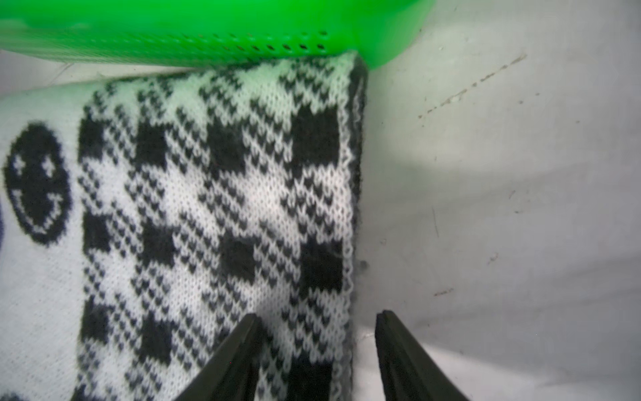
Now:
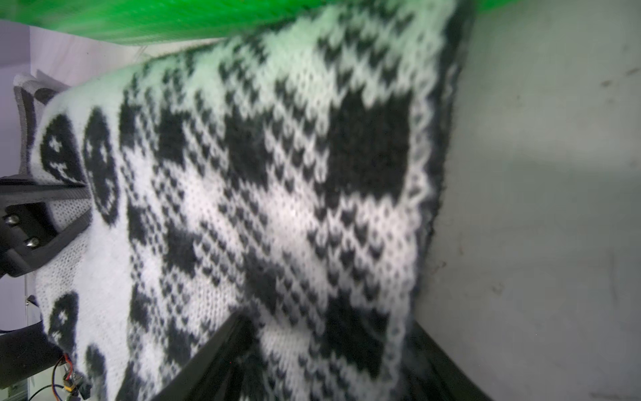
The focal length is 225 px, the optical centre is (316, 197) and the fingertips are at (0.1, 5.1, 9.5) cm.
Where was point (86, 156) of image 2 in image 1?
[11, 174]
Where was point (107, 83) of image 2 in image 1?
[51, 99]
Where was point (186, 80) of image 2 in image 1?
[165, 99]
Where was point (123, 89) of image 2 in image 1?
[82, 105]
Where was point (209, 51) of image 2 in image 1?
[184, 78]
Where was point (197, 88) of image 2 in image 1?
[179, 105]
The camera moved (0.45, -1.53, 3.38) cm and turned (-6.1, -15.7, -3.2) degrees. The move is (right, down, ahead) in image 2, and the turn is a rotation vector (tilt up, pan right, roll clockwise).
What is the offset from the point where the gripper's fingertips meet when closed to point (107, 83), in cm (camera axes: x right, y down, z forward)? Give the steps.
In image 1: (51, 99)
Lens distortion: small
With the camera's turn undone = (51, 99) rotated by (6.1, 15.7, 3.2) degrees = (161, 84)
Shift in x = 161 - 107 = 54 px
Pixels from centre = 161 - 316 = -155 px
Depth = (focal length * move right - pixels from centre * move ahead) / shift = (225 * 0.45 - (-155) * 3.38) / 54 = (101.25 - (-523.9)) / 54 = 625.15 / 54 = 11.6 cm
Right of the camera: about -10.9 cm
Down from the camera: about -5.5 cm
From the fingertips = (right, down, depth) - fingertips = (-10.9, -5.5, 11.6) - (0.1, 5.1, 9.5) = (-11.0, -10.6, 2.1) cm
Between the fingers? no
